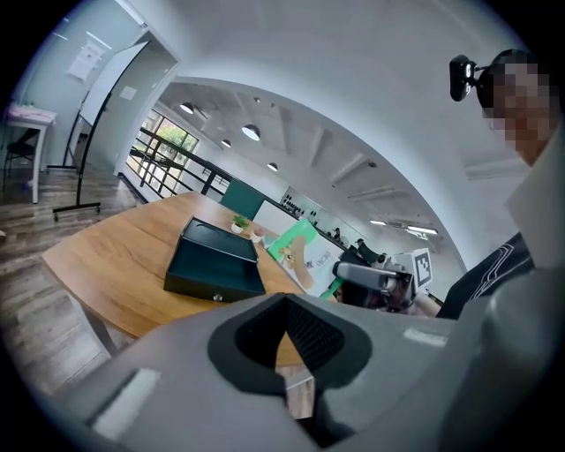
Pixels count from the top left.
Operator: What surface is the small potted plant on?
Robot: The small potted plant is on a wooden table.
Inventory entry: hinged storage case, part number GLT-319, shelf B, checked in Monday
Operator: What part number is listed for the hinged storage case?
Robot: The part number listed is GLT-319.
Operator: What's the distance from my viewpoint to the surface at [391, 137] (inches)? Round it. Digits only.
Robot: 47
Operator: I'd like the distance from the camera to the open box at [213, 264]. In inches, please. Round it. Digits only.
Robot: 14
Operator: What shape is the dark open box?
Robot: The dark open box is rectangular.
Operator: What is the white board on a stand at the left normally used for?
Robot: Writing and drawing on
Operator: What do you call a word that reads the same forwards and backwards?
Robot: A palindrome
